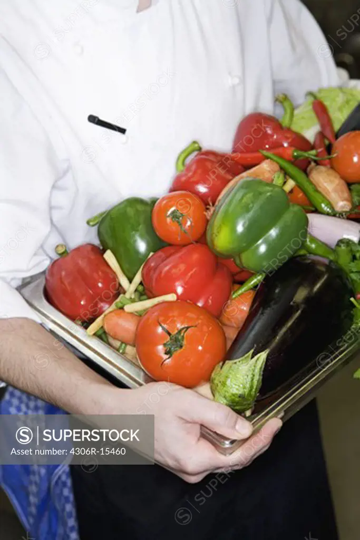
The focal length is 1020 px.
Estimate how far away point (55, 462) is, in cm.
114.0
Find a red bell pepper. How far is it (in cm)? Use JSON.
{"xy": [188, 276], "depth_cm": 100.3}
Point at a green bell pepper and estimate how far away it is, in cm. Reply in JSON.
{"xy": [256, 225], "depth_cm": 100.9}
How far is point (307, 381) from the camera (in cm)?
97.8
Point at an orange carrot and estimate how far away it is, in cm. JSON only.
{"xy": [253, 173], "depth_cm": 108.3}
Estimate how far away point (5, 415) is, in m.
1.152
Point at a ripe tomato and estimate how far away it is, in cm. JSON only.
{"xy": [180, 343], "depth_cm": 95.5}
